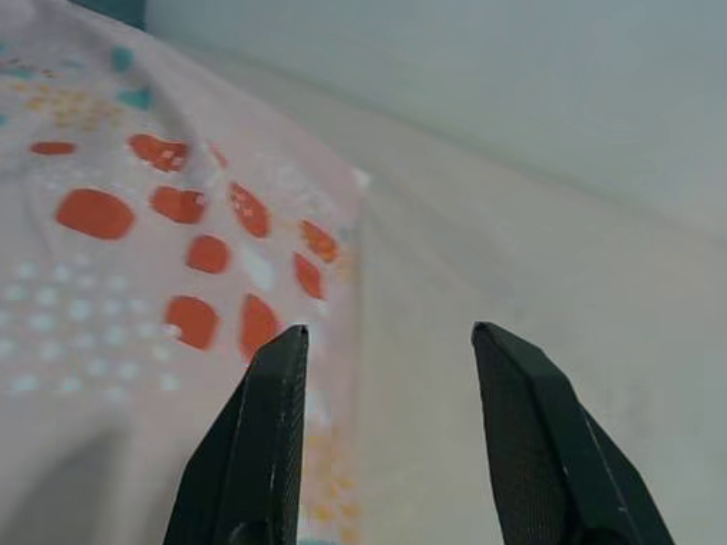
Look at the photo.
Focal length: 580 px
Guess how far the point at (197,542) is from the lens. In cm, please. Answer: I'd estimate 6.6 centimeters.
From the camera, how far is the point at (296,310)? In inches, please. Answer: The point at (296,310) sits about 10.9 inches away.
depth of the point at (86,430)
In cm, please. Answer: Looks like 16.3 centimeters.
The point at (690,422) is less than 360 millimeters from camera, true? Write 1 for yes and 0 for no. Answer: 0
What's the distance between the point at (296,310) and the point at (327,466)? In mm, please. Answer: roughly 75 millimeters
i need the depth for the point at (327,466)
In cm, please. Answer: I'd estimate 23.9 centimeters.
